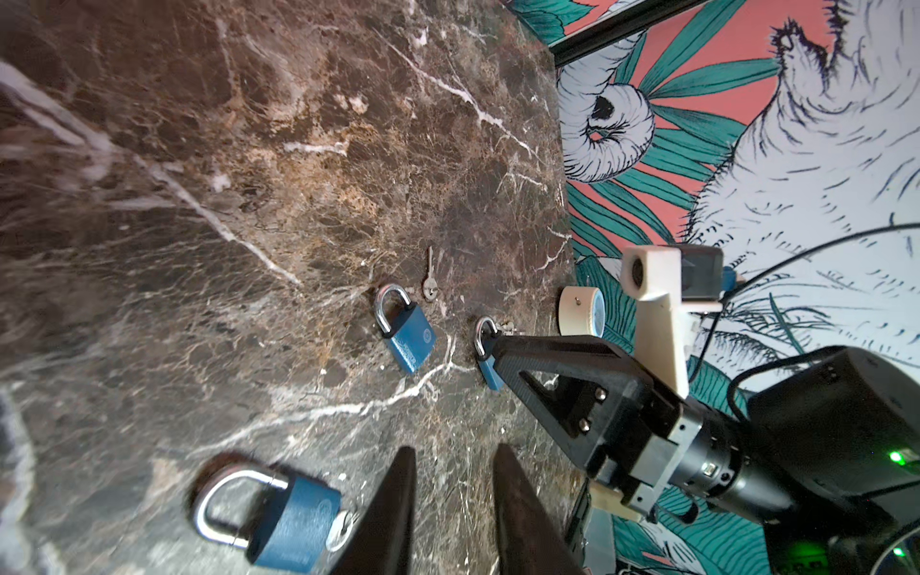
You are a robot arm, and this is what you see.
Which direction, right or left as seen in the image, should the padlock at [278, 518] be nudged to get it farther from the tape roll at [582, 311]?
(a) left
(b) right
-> a
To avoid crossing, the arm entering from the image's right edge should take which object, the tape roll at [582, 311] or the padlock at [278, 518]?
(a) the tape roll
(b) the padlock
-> a
